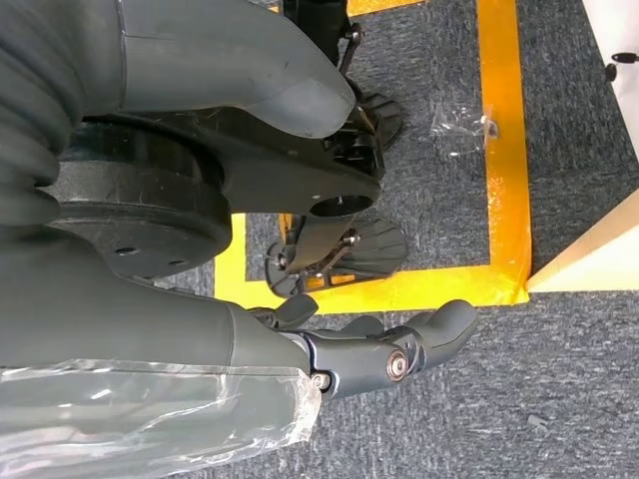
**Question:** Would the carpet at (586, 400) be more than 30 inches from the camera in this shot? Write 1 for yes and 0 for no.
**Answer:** 0

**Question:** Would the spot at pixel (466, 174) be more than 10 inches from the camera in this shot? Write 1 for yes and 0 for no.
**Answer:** 1

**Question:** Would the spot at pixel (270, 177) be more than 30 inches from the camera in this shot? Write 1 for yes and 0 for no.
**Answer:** 0

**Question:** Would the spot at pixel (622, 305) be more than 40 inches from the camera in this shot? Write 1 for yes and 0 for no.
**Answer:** 0

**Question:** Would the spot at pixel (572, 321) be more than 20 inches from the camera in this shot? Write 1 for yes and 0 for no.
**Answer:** 1

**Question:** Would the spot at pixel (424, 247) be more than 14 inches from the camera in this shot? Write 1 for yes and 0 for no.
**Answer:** 1

